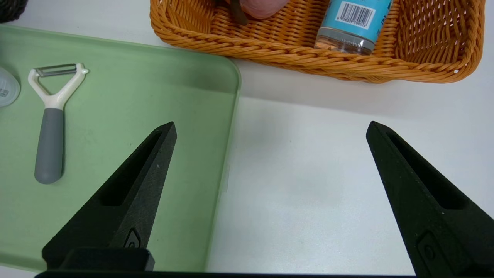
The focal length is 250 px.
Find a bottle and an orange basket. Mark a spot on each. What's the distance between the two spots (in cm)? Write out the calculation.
Bottle: at (349, 32), depth ≈ 23.6 cm
Orange basket: at (427, 51), depth ≈ 25.3 cm
Offset across the image ≈ 8.8 cm
Depth offset = 25.3 − 23.6 = 1.7 cm
Total distance = √(offset across the image² + depth offset²) = √(8.8² + 1.7²) = 9.0 cm
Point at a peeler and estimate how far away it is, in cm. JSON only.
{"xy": [50, 143], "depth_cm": 27.6}
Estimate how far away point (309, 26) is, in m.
0.304
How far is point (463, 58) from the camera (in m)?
0.212
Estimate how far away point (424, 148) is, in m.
0.285
